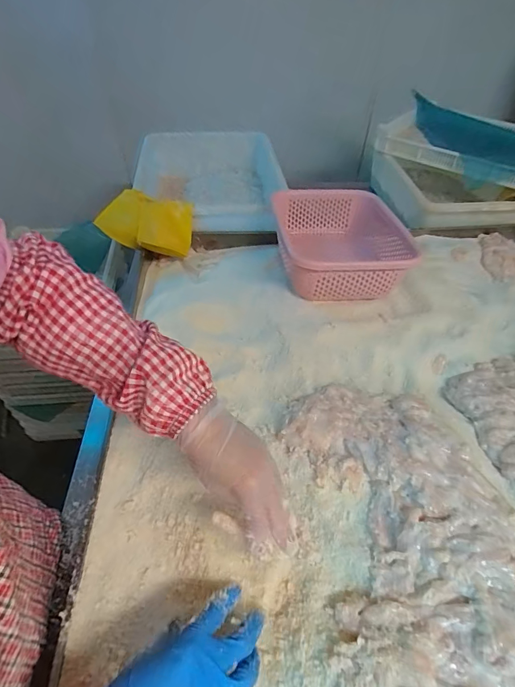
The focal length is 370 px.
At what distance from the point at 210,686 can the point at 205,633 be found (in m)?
0.036

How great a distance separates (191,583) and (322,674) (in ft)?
0.502

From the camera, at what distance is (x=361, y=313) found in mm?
681

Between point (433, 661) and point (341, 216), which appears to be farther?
point (341, 216)

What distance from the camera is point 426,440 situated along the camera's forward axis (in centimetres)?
47.7

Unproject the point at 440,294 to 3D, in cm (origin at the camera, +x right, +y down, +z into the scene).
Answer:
(34.9, -9.4, 70.9)

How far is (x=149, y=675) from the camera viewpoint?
29.1 centimetres

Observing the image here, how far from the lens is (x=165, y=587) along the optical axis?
1.346 ft

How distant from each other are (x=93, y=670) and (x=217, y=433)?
0.254 metres

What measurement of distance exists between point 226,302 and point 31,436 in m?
0.981

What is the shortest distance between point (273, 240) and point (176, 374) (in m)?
0.566

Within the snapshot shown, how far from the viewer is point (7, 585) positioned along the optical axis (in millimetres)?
300

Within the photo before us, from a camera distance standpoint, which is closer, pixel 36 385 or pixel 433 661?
pixel 433 661

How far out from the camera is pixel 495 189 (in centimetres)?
94.1

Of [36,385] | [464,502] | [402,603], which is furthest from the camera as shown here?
[36,385]

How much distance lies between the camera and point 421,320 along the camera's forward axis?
2.187 feet

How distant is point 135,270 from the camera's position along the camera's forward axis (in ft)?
2.736

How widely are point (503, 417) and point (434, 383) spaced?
10.9 cm

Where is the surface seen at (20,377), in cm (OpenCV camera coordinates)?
(-68.4, 9.7, 107.2)

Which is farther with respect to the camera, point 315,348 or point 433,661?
point 315,348

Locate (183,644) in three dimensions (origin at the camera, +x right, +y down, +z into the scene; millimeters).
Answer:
(-62, 250, 309)

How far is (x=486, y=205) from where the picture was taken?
0.891 meters

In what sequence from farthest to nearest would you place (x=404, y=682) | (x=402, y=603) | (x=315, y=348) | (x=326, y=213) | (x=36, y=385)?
(x=36, y=385), (x=326, y=213), (x=315, y=348), (x=402, y=603), (x=404, y=682)
